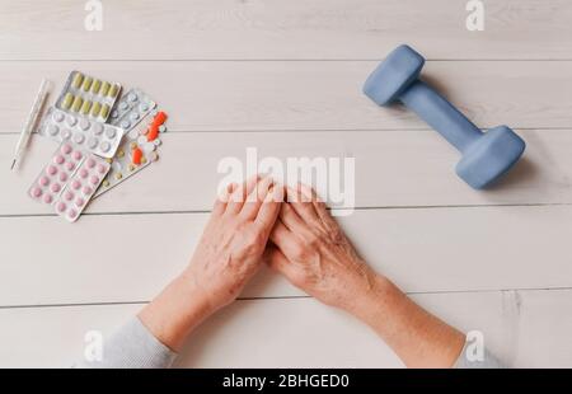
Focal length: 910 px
The z-distance from the camera to the blister pack of pills near 81,132 is 110 cm.
The estimated depth of the blue dumbbell near 445,118 from the camera is 109 cm.
Between pixel 62,304 and the blister pack of pills near 81,132, the distance is 21 cm.
Pixel 116,75 and the blue dumbbell near 445,118 are 41 cm apart.
The depth of pixel 116,75 is 112 cm.
The picture puts pixel 60,257 at a depth of 107 cm.
